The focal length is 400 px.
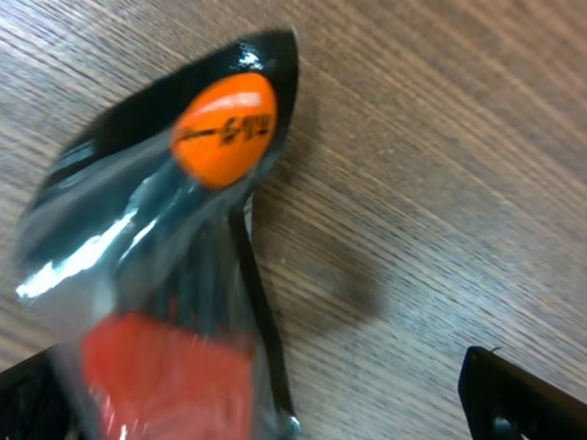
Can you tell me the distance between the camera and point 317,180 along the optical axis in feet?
0.346

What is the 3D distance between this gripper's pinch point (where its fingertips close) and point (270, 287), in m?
0.021

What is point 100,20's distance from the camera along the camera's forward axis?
0.288ft

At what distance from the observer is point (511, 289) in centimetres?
12.4

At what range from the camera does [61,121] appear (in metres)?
0.090

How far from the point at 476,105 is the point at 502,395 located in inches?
2.86

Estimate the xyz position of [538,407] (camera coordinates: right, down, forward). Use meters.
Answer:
(0.042, 0.032, 0.070)

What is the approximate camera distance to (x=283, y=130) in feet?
0.298

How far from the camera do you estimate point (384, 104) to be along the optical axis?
0.345 ft

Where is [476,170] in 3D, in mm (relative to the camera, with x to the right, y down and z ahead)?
(51, -14, 114)

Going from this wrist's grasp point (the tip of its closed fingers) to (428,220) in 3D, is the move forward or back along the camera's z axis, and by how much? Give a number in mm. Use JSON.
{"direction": "forward", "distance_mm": 19}

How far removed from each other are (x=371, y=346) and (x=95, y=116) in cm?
9.7

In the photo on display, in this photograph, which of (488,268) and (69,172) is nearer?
(69,172)

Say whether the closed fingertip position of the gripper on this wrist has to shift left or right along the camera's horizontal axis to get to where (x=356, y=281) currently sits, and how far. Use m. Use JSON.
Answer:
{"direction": "right", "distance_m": 0.024}

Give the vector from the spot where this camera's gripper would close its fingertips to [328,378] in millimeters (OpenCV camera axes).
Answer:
(16, 12, 23)

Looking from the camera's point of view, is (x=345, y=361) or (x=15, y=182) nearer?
(x=15, y=182)

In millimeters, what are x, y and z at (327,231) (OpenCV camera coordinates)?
(9, 3, 109)

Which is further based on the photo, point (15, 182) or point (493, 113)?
point (493, 113)

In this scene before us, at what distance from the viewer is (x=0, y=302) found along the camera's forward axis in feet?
0.313

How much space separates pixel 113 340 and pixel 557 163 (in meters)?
0.127

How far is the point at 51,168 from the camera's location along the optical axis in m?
0.089

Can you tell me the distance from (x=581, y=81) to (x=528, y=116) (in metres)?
0.018

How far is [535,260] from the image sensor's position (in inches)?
4.88

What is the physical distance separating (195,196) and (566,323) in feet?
0.408

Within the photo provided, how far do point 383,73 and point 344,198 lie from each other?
0.034 meters
